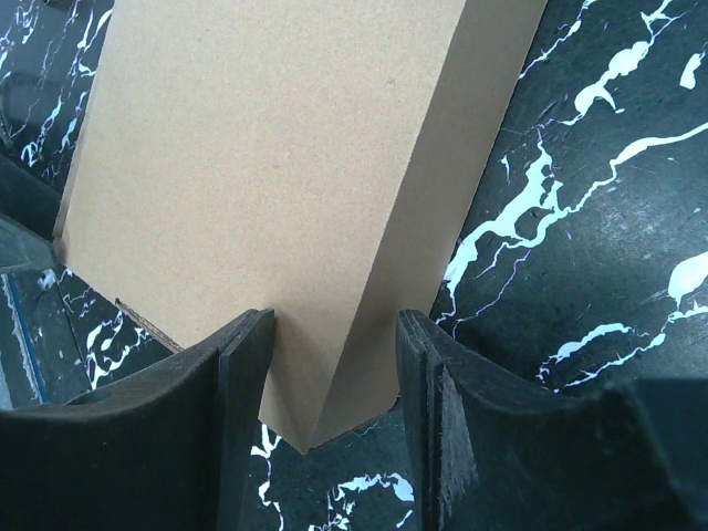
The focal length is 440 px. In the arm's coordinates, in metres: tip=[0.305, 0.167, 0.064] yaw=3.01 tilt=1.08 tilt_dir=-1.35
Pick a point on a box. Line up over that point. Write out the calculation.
Box: pixel (281, 155)
Where the gripper would land: (331, 318)
Error right in the picture ≈ -0.010 m
Error up in the picture ≈ 0.055 m
Picture right, in the arm's axes = (cos(yaw), sin(yaw)) = (cos(3.01), sin(3.01)) = (-0.991, 0.131)
Picture up, in the arm's axes = (-sin(yaw), cos(yaw)) = (-0.131, -0.991)
Move = error right × picture right + error up × picture up = -0.010 × (-0.991, 0.131) + 0.055 × (-0.131, -0.991) = (0.003, -0.056) m
Target = tip + move = (0.305, 0.167) + (0.003, -0.056) = (0.308, 0.111) m
Length of the move = √(0.003² + (-0.056)²) = 0.056 m
Lined up already (within 0.02 m)? 0.056 ≥ 0.02, so no
